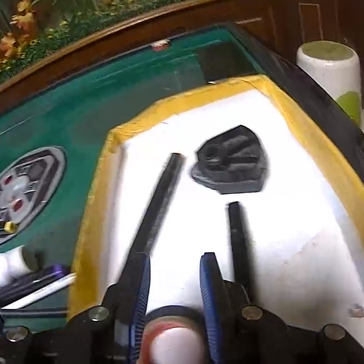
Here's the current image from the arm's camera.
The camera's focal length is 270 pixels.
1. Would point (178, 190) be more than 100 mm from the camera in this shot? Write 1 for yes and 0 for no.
1
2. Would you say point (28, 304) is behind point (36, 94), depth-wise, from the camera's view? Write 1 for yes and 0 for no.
0
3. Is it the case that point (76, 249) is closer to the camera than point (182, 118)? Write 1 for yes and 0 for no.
1
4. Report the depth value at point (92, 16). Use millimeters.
about 1119 mm
